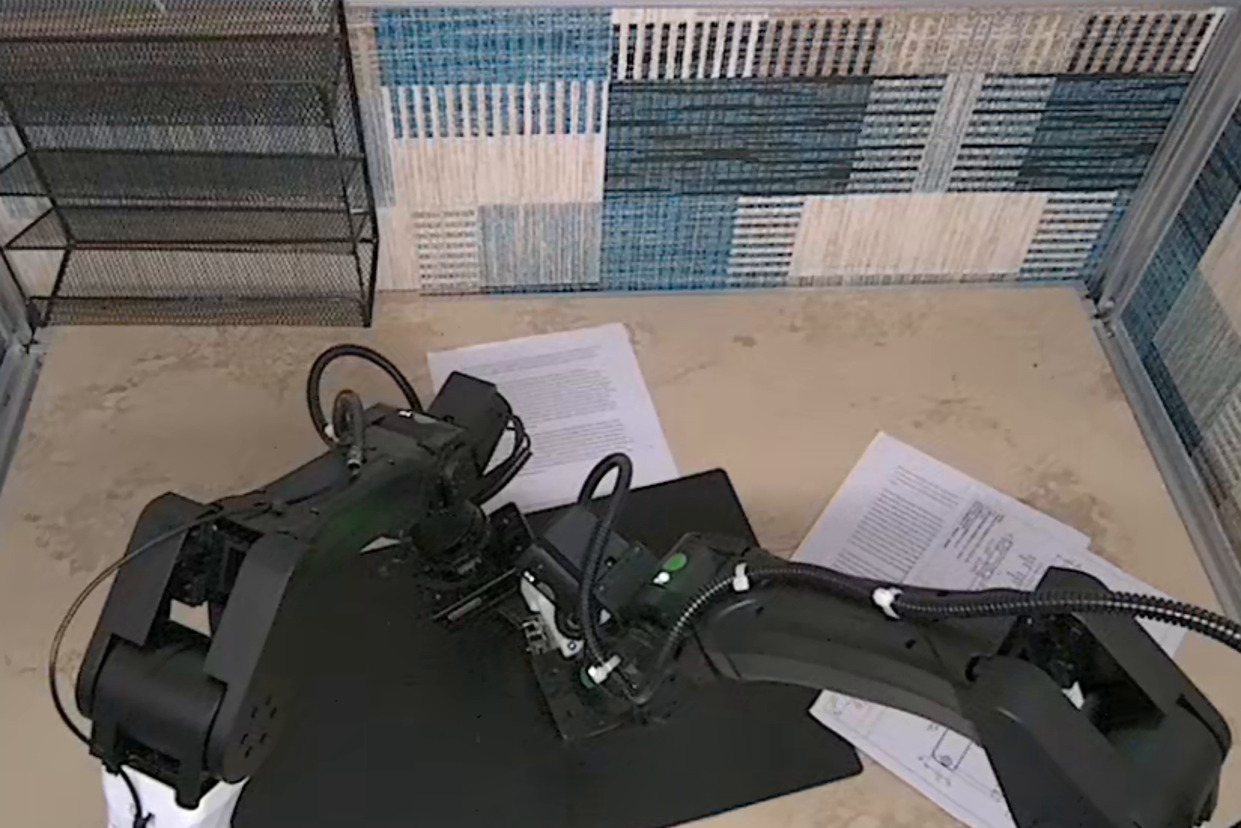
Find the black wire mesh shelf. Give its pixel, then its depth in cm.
(137, 155), 112.6 cm
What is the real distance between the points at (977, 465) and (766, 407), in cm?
20.6
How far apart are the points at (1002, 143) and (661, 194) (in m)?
0.341
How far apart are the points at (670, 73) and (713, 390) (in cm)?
31.3
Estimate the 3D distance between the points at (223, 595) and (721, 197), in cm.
75.6
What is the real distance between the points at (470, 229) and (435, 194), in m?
0.059
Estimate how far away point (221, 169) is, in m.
1.141
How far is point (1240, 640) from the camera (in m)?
0.459
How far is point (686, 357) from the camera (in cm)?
118.0
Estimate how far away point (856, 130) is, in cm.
112.6
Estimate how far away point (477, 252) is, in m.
1.237
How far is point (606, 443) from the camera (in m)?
1.124
